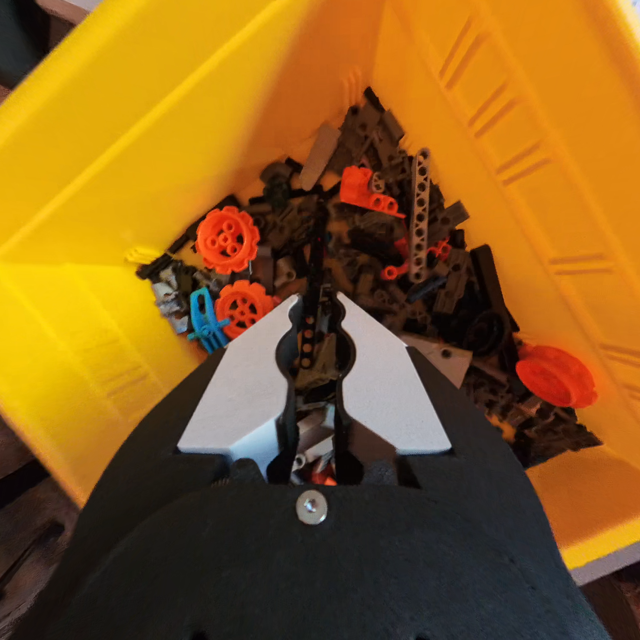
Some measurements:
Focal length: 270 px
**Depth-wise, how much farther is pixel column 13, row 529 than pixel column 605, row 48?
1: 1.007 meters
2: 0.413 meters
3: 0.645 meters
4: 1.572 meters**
1: 1.007 meters

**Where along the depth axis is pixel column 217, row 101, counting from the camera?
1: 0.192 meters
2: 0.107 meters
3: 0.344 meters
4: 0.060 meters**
2: 0.107 meters

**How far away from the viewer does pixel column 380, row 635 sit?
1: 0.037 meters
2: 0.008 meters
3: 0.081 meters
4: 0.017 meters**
1: 0.037 meters

